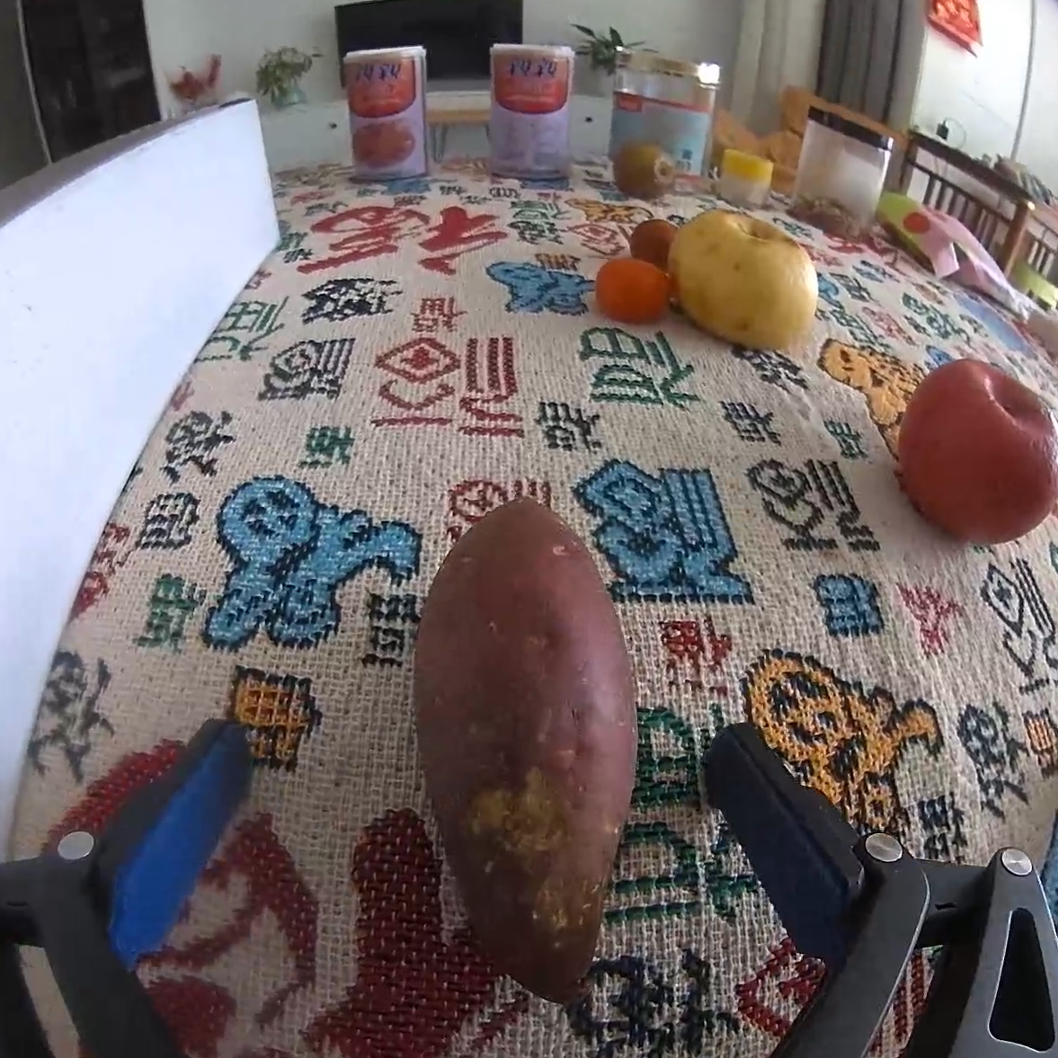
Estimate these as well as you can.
1. Could a parallel gripper set to 0.088 meters close around the reddish-brown sweet potato?
yes
2. In terms of distance to the camera, which is greater: the apple at <742, 277> or the reddish-brown sweet potato?
Between the apple at <742, 277> and the reddish-brown sweet potato, the greater distance from the camera belongs to the apple.
